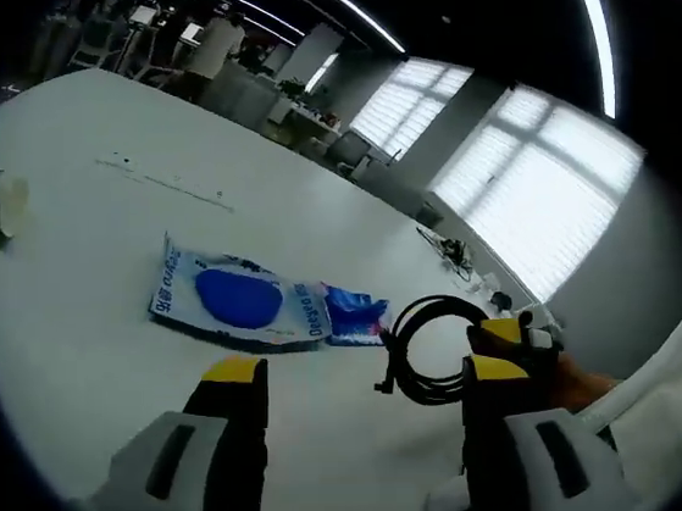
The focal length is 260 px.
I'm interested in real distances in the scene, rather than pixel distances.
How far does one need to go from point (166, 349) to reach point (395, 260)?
647 millimetres

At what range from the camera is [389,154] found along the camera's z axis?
3.30 m

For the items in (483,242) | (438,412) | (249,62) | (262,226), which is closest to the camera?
(438,412)

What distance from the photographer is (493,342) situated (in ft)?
0.62

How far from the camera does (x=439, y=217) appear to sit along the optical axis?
2.43 meters

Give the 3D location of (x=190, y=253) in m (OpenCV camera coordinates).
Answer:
(-0.183, -0.002, 0.275)

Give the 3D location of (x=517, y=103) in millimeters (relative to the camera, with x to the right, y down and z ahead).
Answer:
(1886, -1667, 1941)

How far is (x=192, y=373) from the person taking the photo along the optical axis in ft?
0.61

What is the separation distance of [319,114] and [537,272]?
341.6cm

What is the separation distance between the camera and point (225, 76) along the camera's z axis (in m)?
1.13

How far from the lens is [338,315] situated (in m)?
0.36

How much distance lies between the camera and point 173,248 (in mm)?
251

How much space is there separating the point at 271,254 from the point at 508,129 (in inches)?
108.84

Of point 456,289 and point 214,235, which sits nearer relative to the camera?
point 214,235

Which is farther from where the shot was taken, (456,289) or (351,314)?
(456,289)

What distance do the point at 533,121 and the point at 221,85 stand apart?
9.043ft

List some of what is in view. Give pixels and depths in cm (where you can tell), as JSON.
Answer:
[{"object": "blue patterned plastic pack", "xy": [358, 315], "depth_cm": 38.7}, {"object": "white desk", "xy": [77, 323]}]

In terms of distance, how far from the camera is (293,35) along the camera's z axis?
13.653ft
